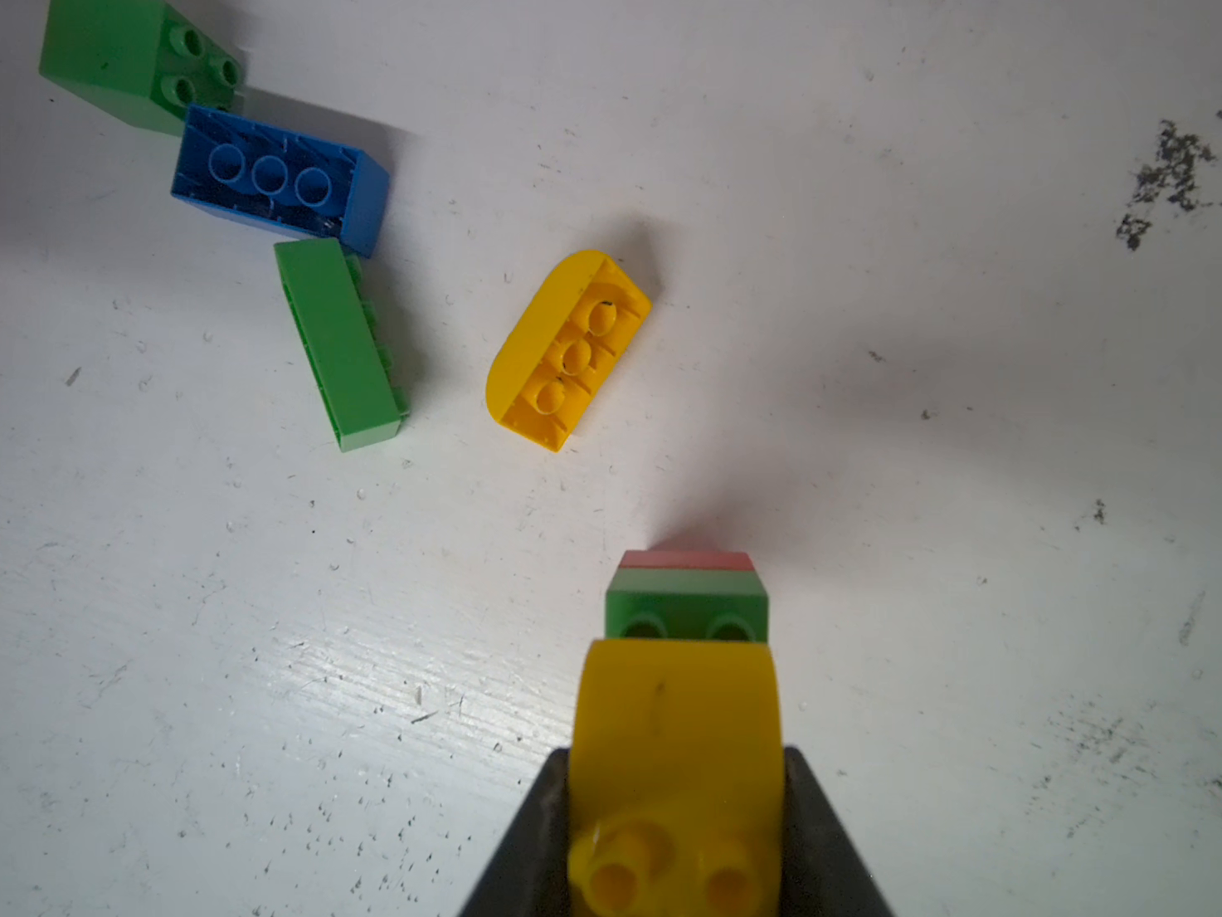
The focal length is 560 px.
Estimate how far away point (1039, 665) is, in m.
0.222
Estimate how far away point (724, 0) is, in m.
0.216
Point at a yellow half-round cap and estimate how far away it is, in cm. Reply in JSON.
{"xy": [675, 727], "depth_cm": 8.2}
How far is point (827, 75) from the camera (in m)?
0.217
